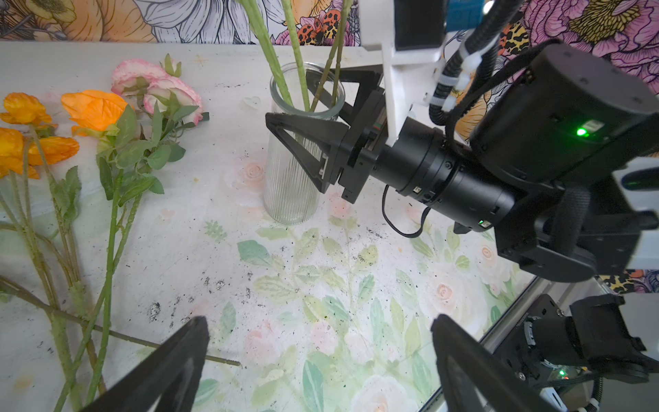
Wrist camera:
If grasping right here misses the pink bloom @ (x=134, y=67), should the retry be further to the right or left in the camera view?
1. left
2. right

1

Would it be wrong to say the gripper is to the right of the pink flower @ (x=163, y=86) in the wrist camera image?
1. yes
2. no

2

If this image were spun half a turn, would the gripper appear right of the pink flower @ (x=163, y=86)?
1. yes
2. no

2

